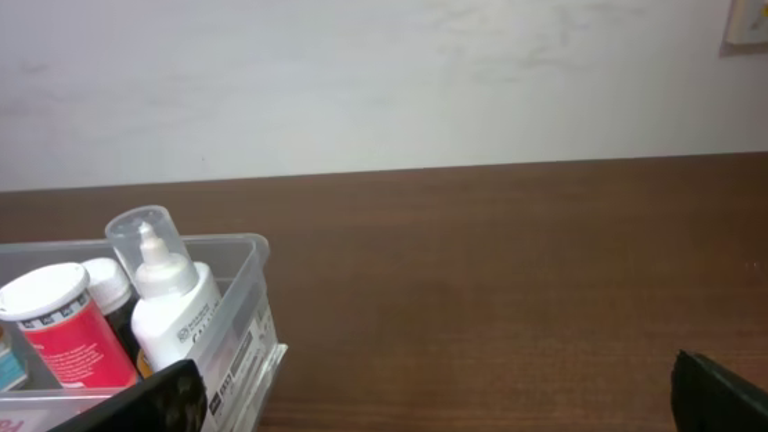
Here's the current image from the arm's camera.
[INFO] gripper aim correction toward the container seen at (28, 413): 18.4 cm left / 9.8 cm down
[INFO] the white bottle lateral side relative to the gripper: left
[INFO] the white bottle forward offset from fingertips along the approach axis: 12.5 cm
